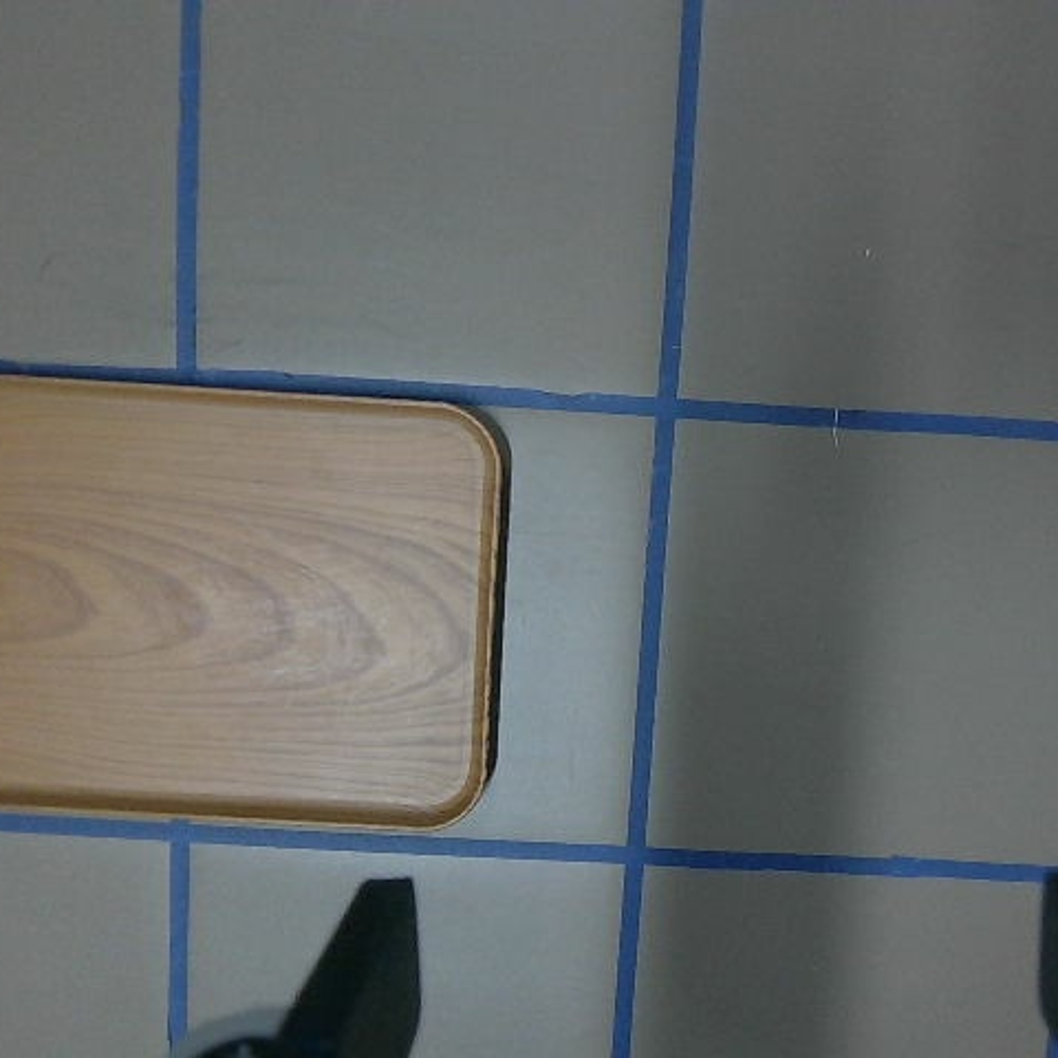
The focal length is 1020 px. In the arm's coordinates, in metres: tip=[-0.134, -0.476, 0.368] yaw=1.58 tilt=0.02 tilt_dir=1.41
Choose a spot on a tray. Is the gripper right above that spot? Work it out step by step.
Tray: at (212, 600)
Where the gripper would land: (653, 565)
Gap right in the picture ≈ -0.227 m
Gap up in the picture ≈ -0.014 m
Picture right, in the arm's axes = (cos(yaw), sin(yaw)) = (cos(1.58), sin(1.58)) = (-0.009, 1.000)
Picture up, in the arm's axes = (-sin(yaw), cos(yaw)) = (-1.000, -0.009)
Move = gap right × picture right + gap up × picture up = -0.227 × (-0.009, 1.000) + (-0.014) × (-1.000, -0.009) = (0.016, -0.227) m
Goal = tip + move = (-0.134, -0.476) + (0.016, -0.227) = (-0.118, -0.703) m
Length of the move = √(0.016² + (-0.227)²) = 0.228 m
Lined up (within 0.02 m)? 0.228 ≥ 0.02, so no
